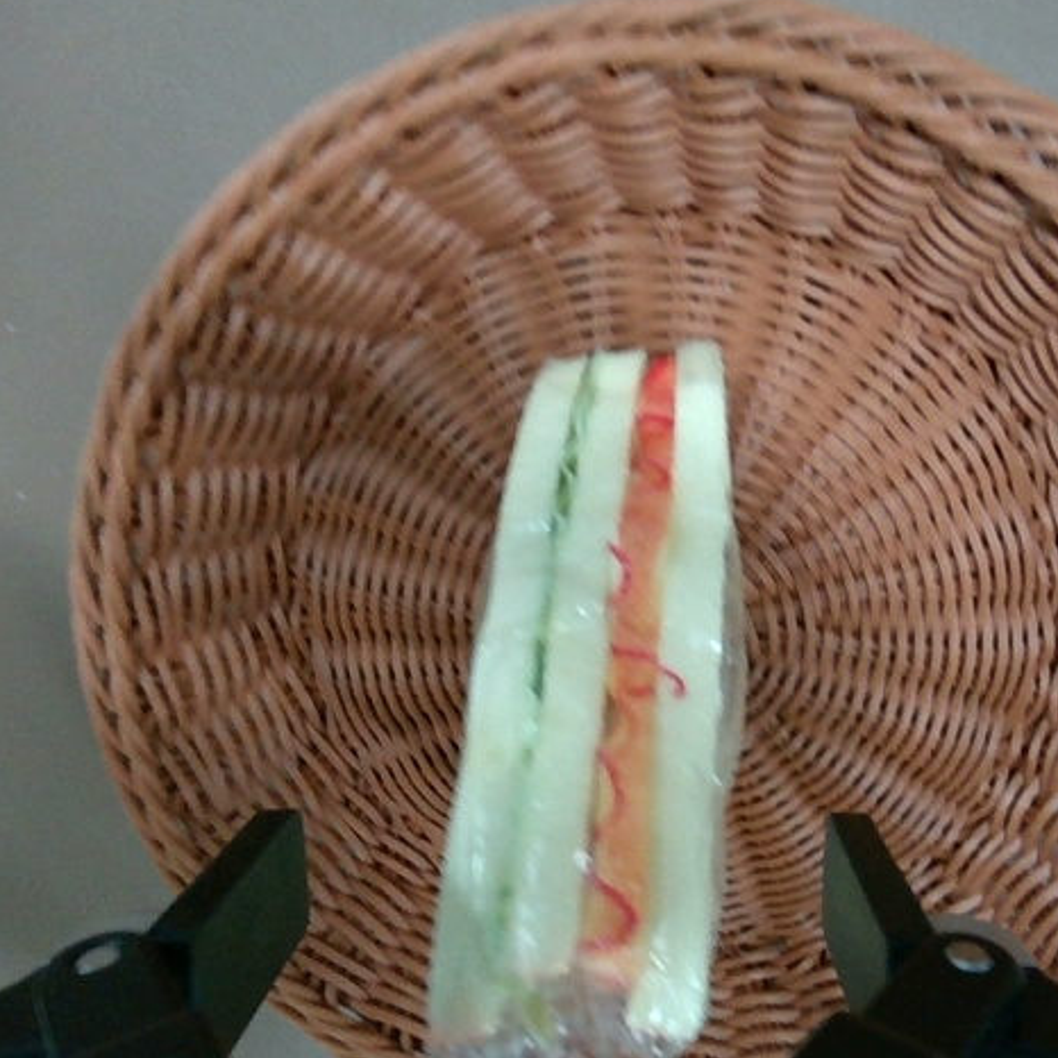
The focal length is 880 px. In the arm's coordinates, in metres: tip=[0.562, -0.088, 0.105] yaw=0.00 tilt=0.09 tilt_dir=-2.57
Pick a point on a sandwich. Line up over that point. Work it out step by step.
Sandwich: at (598, 736)
Going straight down, the gripper lands at: (572, 825)
Gap right in the picture: about 0.005 m
Gap up in the picture: about 0.015 m
Picture right, in the arm's axes = (cos(yaw), sin(yaw)) = (cos(0.00), sin(0.00)) = (1.000, 0.000)
Picture up, in the arm's axes = (-sin(yaw), cos(yaw)) = (0.000, 1.000)
Move = gap right * picture right + gap up * picture up = 0.005 * (1.000, 0.000) + 0.015 * (0.000, 1.000) = (0.005, 0.015) m
New position = tip + move = (0.562, -0.088) + (0.005, 0.015) = (0.567, -0.073) m
Length of the move = sqrt(0.005^2 + 0.015^2) = 0.016 m
Already lined up (within 0.02 m)? 0.016 < 0.02, so yes
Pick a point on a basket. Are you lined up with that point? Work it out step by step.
Basket: at (995, 555)
Going straight down, the gripper lands at: (572, 825)
Gap right in the picture: about 0.104 m
Gap up in the picture: about 0.032 m
Picture right, in the arm's axes = (cos(yaw), sin(yaw)) = (cos(0.00), sin(0.00)) = (1.000, 0.000)
Picture up, in the arm's axes = (-sin(yaw), cos(yaw)) = (0.000, 1.000)
Move = gap right * picture right + gap up * picture up = 0.104 * (1.000, 0.000) + 0.032 * (0.000, 1.000) = (0.104, 0.032) m
New position = tip + move = (0.562, -0.088) + (0.104, 0.032) = (0.666, -0.056) m
Length of the move = sqrt(0.104^2 + 0.032^2) = 0.109 m
Lined up (within 0.02 m)? 0.109 >= 0.02, so no
